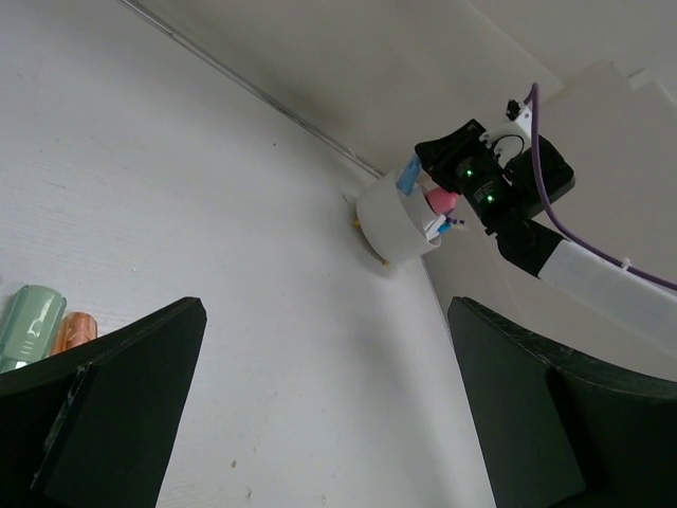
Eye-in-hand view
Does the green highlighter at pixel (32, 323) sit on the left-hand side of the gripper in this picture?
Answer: yes
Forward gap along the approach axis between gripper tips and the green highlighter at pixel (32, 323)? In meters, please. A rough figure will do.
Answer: 0.04 m
